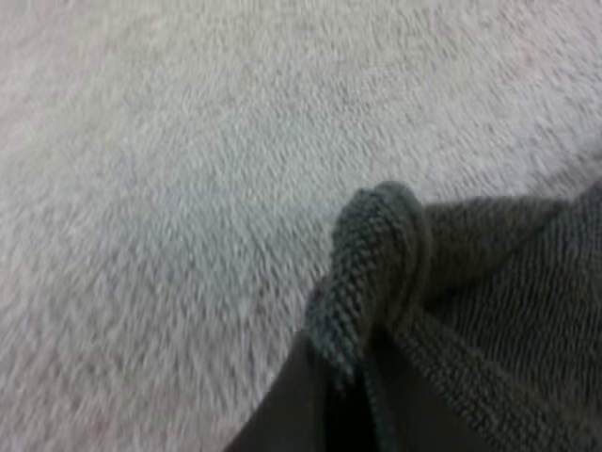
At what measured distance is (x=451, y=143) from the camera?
0.21m

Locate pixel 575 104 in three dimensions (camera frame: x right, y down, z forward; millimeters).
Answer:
(93, -47, 206)

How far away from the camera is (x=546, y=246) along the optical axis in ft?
0.55

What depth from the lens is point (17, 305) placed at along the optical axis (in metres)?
0.20

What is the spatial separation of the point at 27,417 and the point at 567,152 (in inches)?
8.15

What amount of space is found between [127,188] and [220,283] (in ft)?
0.17

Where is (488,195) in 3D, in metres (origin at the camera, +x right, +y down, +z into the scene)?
(0.061, -0.014, 0.200)

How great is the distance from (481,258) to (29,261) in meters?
0.16

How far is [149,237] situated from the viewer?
207mm

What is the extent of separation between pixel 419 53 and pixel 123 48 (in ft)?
0.38

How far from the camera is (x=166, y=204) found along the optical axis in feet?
0.69

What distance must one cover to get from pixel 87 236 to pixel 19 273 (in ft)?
0.09

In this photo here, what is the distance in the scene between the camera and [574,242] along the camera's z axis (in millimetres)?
168

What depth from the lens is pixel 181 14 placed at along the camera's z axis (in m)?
0.23

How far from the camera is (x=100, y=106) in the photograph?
0.22m

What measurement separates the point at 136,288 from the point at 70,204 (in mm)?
42

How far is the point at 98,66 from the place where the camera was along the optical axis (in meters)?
0.23

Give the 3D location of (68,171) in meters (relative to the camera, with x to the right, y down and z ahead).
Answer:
(-0.092, -0.024, 0.216)
